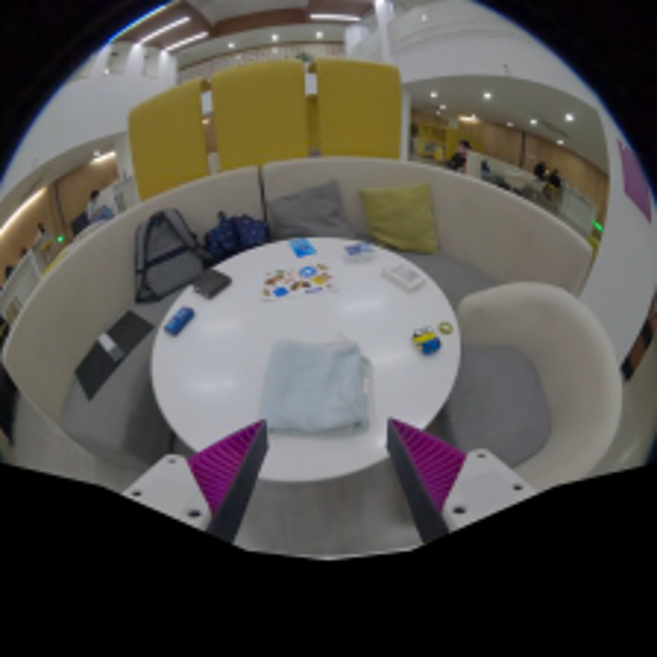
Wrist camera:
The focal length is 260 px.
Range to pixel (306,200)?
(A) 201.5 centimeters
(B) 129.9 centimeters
(B) 129.9 centimeters
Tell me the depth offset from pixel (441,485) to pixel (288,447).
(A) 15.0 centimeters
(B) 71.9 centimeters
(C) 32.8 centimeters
(C) 32.8 centimeters
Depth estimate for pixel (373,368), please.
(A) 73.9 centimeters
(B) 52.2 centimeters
(B) 52.2 centimeters
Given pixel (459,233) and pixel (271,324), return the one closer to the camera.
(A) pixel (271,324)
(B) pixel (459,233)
(A) pixel (271,324)
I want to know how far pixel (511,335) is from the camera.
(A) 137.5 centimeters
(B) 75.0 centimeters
(B) 75.0 centimeters
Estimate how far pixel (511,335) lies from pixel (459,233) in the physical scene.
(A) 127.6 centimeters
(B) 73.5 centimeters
(B) 73.5 centimeters
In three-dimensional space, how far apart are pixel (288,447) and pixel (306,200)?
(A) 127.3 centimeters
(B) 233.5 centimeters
(A) 127.3 centimeters
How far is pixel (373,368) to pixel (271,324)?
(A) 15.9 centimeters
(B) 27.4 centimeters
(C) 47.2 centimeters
(B) 27.4 centimeters
